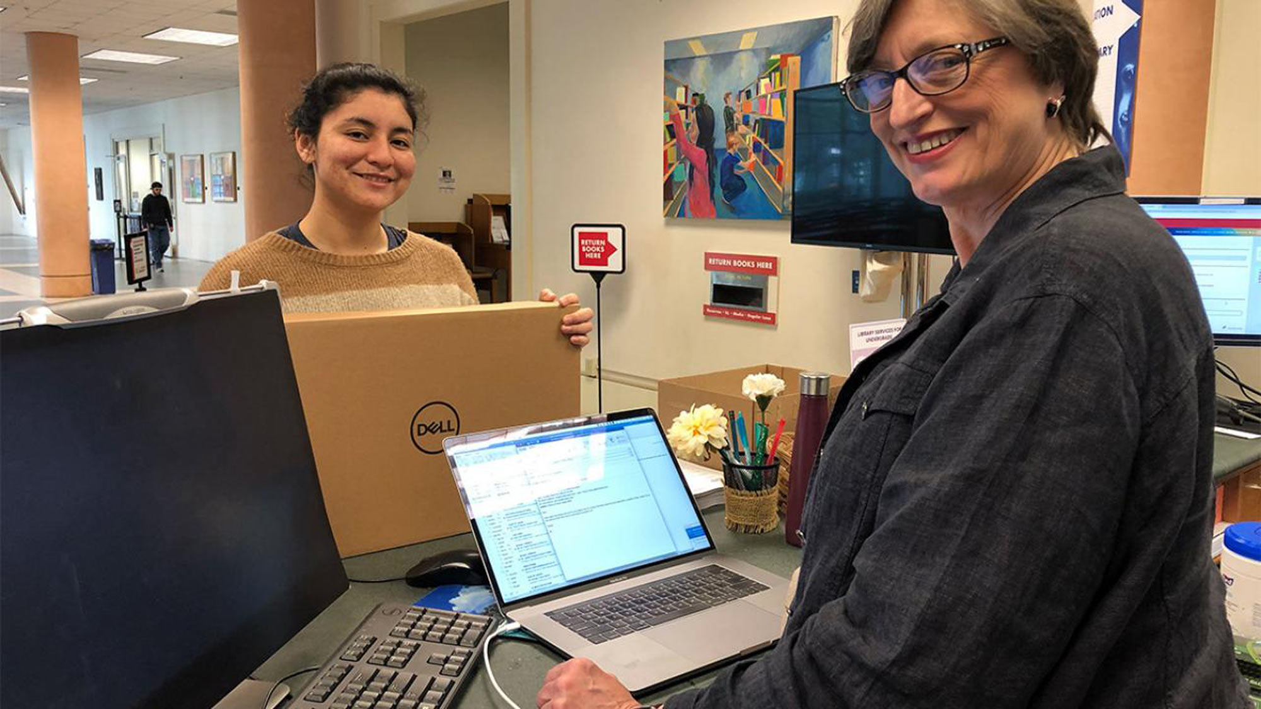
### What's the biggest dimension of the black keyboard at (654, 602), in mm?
~249 millimetres.

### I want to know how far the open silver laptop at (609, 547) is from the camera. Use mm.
~1511 millimetres.

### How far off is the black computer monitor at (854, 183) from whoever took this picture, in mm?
~2866 millimetres.

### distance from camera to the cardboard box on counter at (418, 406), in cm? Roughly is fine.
~163 centimetres.

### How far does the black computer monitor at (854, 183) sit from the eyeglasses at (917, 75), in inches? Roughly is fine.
~67 inches.

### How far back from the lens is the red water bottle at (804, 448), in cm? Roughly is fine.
~162 centimetres.

